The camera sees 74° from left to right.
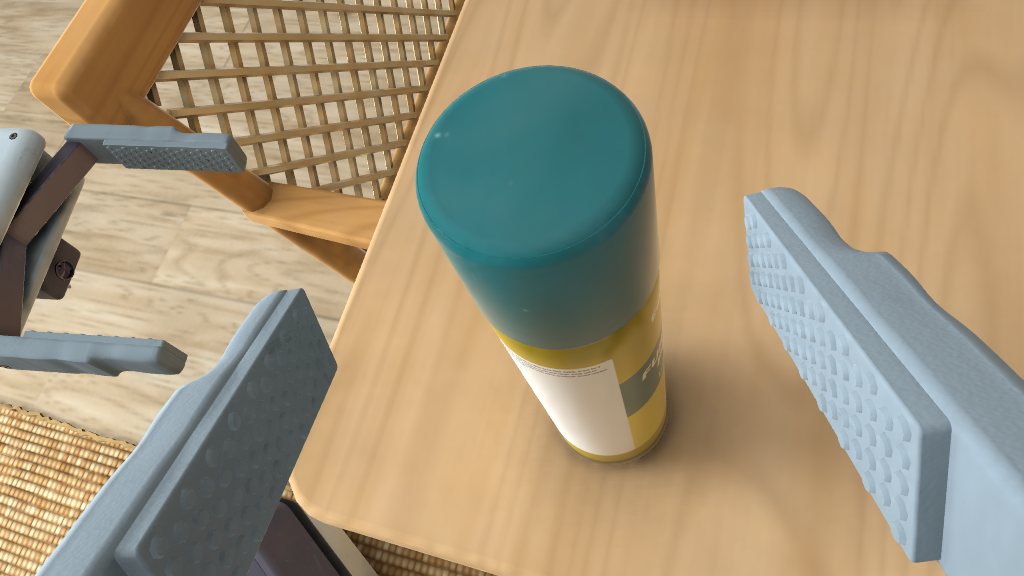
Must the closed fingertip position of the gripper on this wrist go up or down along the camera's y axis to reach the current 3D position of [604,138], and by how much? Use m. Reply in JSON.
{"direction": "up", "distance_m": 0.032}

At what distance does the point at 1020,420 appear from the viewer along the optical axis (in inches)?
2.70

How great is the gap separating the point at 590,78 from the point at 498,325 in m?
0.069

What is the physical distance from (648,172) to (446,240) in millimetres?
46

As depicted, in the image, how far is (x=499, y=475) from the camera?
0.338 metres

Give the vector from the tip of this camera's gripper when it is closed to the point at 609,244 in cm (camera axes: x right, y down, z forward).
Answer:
(1.8, -0.8, -0.2)

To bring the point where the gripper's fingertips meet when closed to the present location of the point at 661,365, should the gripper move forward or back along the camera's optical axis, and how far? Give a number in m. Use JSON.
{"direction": "forward", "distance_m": 0.109}

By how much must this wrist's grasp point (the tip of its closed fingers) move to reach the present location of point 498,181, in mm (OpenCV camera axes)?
(-6, -23, 3)

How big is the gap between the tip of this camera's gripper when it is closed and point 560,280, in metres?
0.008

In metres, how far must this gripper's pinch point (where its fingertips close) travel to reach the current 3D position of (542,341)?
0.038

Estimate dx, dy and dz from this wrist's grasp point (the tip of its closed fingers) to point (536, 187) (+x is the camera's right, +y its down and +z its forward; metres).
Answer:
(0.003, -0.021, 0.000)

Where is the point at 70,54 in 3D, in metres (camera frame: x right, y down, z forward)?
(-0.285, -0.151, 0.436)

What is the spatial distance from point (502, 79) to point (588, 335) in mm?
68

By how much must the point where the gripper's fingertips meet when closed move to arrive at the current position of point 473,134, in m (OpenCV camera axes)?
(-0.012, -0.035, 0.010)

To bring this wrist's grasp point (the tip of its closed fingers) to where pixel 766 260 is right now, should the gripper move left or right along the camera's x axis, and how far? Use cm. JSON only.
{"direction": "right", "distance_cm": 4.3}

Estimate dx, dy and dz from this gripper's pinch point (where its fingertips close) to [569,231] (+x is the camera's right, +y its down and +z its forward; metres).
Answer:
(0.009, -0.011, -0.006)

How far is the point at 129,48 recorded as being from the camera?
464 mm

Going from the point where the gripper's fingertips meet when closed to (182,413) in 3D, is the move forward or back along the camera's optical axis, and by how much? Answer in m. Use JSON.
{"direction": "back", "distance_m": 0.037}

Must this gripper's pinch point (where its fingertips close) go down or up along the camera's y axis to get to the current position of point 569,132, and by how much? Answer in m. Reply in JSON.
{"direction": "up", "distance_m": 0.034}

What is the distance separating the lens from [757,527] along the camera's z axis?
303mm
